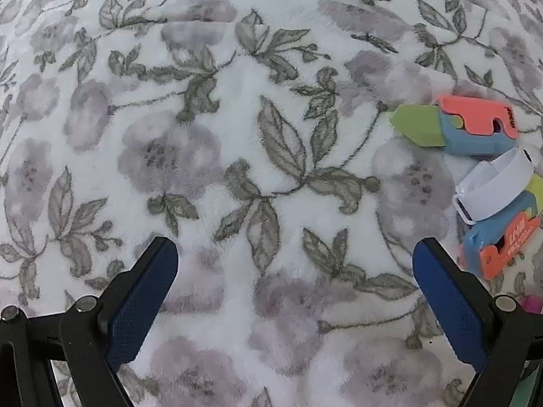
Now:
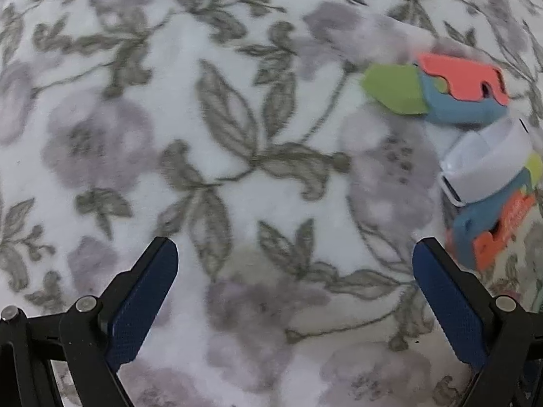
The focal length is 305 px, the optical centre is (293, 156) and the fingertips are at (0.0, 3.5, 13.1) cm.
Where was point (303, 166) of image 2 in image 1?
[342, 186]
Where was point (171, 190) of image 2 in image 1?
[233, 199]
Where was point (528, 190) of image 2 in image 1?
[534, 213]
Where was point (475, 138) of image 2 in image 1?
[486, 167]
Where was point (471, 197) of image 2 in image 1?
[479, 215]
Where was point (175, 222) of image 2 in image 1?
[235, 225]
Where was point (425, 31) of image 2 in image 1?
[447, 75]
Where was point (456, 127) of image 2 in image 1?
[471, 157]
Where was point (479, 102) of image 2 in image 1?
[490, 136]
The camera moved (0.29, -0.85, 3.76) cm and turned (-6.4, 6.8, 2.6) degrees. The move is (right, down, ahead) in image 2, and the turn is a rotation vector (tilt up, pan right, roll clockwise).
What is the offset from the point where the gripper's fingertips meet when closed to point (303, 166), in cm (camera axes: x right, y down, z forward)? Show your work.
In image 1: (342, 186)
Lens distortion: small
Corrected for the turn = (342, 186) rotated by (6.4, -6.8, -2.6) degrees = (306, 150)
Shift in y = 150 − 166 = -16 px
Pixels from centre = 150 − 156 = -6 px
Depth = (focal length × move down − pixels from centre × move ahead) ÷ shift = (305 × (-0.85) − (-6) × 3.76) ÷ (-16) = (-259.25 − (-22.56)) ÷ (-16) = -236.69 ÷ (-16) = 14.8 cm
Right of the camera = (x − centre x) × depth ÷ focal length = (303 − 293) × 14.8 ÷ 305 = 0.5 cm
Down from the camera = (y − centre y) × depth ÷ focal length = (166 − 156) × 14.8 ÷ 305 = 0.5 cm
From the fingertips = (right, down, depth) − fingertips = (0.5, 0.5, 14.8) − (0.0, 3.5, 13.1) = (0.5, -3.0, 1.7) cm
If I closed now, would that point be between the fingertips? no
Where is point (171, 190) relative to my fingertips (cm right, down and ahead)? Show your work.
In image 1: (233, 199)
Lens distortion: too large to triangulate
Estimated depth ≈ 14.1 cm
Right of the camera ≈ -6.0 cm
Down from the camera ≈ 1.7 cm
From the fingertips = (right, down, depth) − fingertips = (-6.0, 1.7, 14.1) − (0.0, 3.5, 13.1) = (-6.0, -1.8, 1.0) cm
If I closed now, would that point be between the fingertips? no
